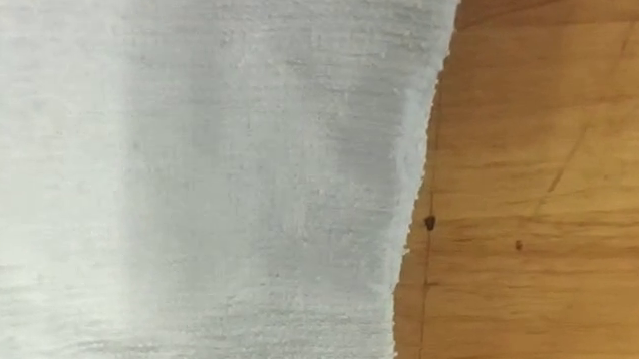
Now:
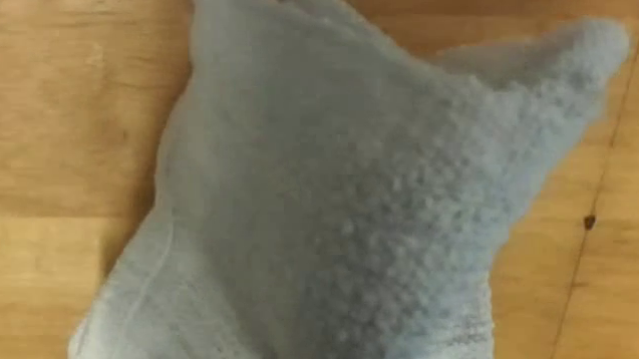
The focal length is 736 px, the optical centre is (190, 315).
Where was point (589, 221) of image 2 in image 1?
[429, 221]
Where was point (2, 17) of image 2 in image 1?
out of view
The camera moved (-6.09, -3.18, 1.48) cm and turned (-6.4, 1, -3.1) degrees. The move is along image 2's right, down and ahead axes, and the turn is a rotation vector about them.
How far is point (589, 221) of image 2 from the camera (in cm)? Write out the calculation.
Match in image 1: (429, 221)
Lens distortion: small
Corrected for the turn = (429, 221) rotated by (6.4, -1, 3.1) degrees = (426, 150)
Parallax in x = 426 - 589 = -163 px
Pixels from centre = 426 - 190 = 236 px
Depth = (focal length * move right - pixels from centre * move ahead) / parallax = (736 * (-6.09) - 236 * 1.48) / (-163) = (-4482.24 - 349.28) / (-163) = -4831.52 / (-163) = 29.6 cm
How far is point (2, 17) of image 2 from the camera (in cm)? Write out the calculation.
Match in image 1: out of view, so can't triangulate
Estimated depth ~ 25.8 cm
